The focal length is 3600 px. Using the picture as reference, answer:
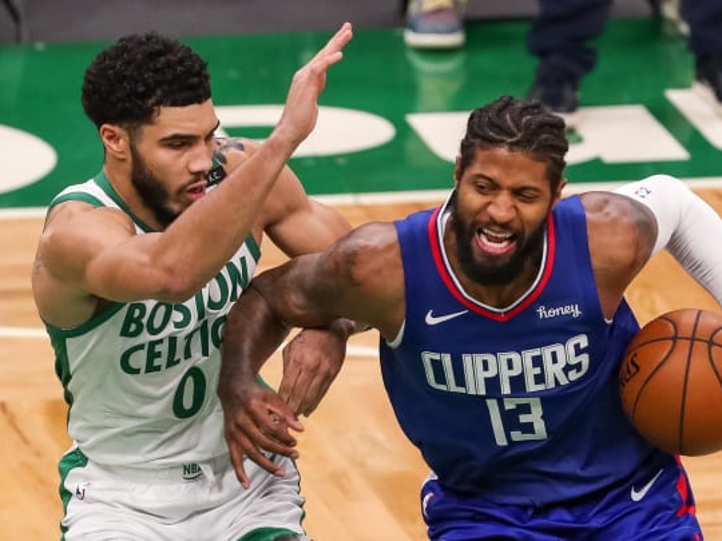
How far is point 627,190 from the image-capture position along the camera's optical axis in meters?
10.1

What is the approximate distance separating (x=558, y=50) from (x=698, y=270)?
26.8 ft

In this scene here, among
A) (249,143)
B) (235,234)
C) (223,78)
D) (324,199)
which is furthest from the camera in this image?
(223,78)

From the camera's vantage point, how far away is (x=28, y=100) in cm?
1972

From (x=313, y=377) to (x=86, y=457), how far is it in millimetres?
1055

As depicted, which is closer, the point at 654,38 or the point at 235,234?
the point at 235,234

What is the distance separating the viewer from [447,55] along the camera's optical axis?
21184 millimetres

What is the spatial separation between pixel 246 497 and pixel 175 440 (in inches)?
10.6

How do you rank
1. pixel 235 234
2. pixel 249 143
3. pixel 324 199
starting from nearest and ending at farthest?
pixel 235 234 < pixel 249 143 < pixel 324 199

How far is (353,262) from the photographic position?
9524mm

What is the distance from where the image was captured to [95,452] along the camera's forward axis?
33.1 feet

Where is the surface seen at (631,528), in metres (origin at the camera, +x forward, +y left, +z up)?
(9.83, -0.74, -0.71)

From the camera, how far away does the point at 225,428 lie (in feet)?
31.1

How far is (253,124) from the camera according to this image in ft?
61.9

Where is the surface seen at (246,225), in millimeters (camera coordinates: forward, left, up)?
(8620, 274, 109)

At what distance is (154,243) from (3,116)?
1074cm

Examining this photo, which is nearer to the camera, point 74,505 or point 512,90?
point 74,505

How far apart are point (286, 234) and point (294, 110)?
5.39 feet

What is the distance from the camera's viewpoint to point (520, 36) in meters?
21.8

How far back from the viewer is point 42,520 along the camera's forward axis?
12315mm

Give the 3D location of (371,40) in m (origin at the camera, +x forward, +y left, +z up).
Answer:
(21.64, -0.06, 1.38)

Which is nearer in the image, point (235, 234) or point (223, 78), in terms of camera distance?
point (235, 234)

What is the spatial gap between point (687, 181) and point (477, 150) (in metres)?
8.48
